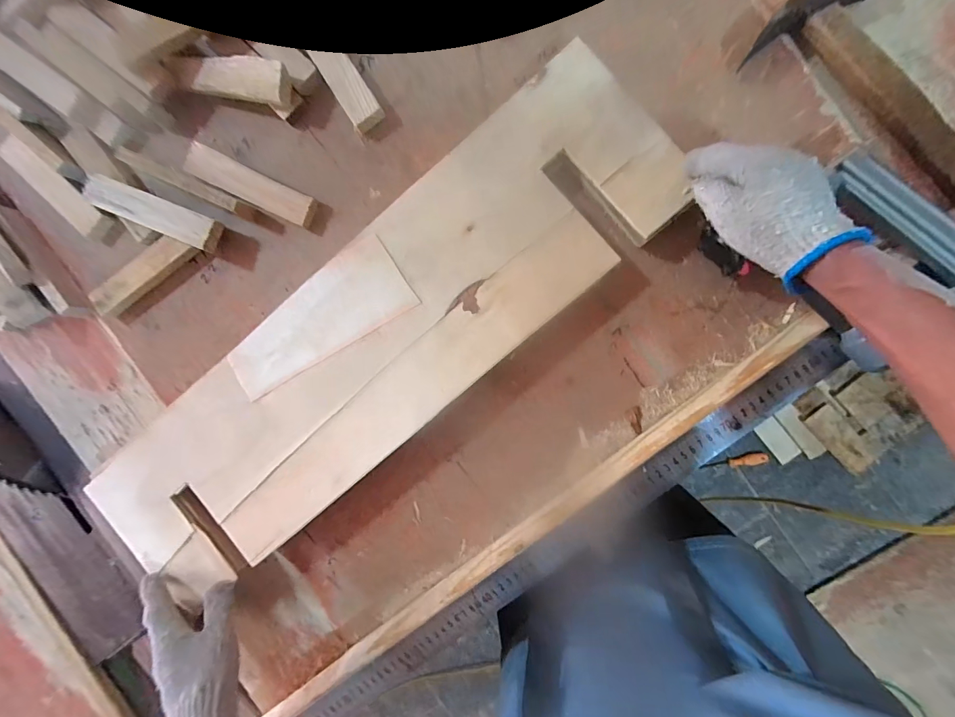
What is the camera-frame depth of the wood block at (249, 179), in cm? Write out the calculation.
Edges: (186, 155), (313, 217)
True size across the view ~ 16.2 cm
Size in pixels = sqrt((313 - 186)**2 + (217 - 155)**2) = 141 px
Focal length ~ 410 px
Depth = focal length * true size / size in pixels = 410 * 16.2 / 141 = 47.1 cm
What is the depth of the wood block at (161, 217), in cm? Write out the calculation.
Edges: (83, 184), (219, 239)
True size across the view ~ 16.4 cm
Size in pixels = sqrt((219 - 83)**2 + (239 - 184)**2) = 147 px
Depth = focal length * true size / size in pixels = 410 * 16.4 / 147 = 45.7 cm
